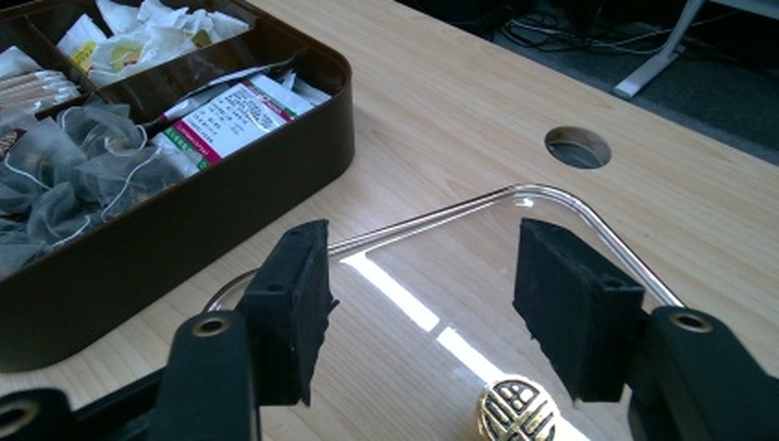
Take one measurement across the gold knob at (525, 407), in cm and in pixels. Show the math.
Real size ≈ 3.2 cm
Opposite edges: (480, 407), (557, 407)
Size in pixels = 557 − 480 = 77 px
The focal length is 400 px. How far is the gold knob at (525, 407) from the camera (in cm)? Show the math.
Depth = focal length × real size ÷ size in pixels = 400 × 3.2 ÷ 77 = 16.6 cm
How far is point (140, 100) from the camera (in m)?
0.271
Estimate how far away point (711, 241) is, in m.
0.253
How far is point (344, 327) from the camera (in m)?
0.212
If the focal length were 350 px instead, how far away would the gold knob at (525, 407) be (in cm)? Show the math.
Depth = focal length × real size ÷ size in pixels = 350 × 3.2 ÷ 77 = 14.5 cm
